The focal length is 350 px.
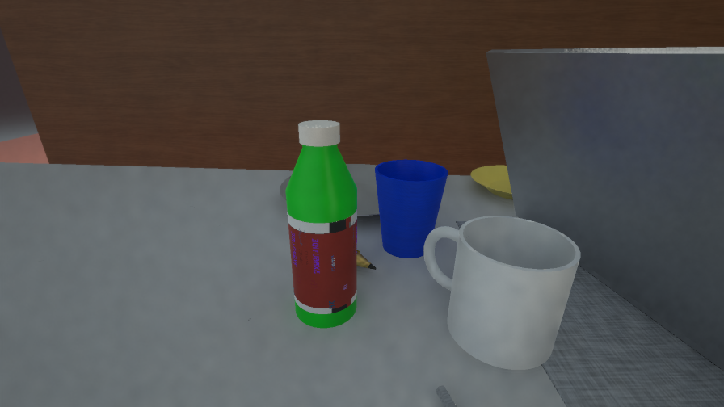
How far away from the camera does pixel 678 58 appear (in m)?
0.20

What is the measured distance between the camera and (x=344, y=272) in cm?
28.0

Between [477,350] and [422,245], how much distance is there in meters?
0.14

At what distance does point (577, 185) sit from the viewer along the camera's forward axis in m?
0.33

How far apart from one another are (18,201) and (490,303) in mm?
683

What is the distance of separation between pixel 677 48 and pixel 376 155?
26.37 inches

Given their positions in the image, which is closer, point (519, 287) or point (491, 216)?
point (519, 287)

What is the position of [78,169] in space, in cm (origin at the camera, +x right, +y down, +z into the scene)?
(-55.3, -6.7, 68.0)

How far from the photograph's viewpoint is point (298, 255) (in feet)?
0.89

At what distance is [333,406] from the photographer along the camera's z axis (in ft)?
0.75

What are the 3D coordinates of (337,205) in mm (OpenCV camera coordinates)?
(-18, 1, 253)

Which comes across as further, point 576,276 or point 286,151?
point 286,151

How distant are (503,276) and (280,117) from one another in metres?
0.71

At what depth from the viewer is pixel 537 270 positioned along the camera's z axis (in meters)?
0.22

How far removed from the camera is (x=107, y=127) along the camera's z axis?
86.9 cm

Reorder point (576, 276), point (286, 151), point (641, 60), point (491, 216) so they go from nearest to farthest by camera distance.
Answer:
point (641, 60) < point (491, 216) < point (576, 276) < point (286, 151)

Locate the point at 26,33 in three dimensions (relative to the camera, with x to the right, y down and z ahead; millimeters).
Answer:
(-763, -386, 792)

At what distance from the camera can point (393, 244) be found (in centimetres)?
39.1

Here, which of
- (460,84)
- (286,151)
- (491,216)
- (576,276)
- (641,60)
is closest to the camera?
(641,60)

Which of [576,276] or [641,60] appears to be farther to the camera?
[576,276]

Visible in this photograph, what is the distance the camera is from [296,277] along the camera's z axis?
284 mm

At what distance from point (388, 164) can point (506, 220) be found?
0.16 metres

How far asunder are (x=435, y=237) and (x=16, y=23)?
1063mm
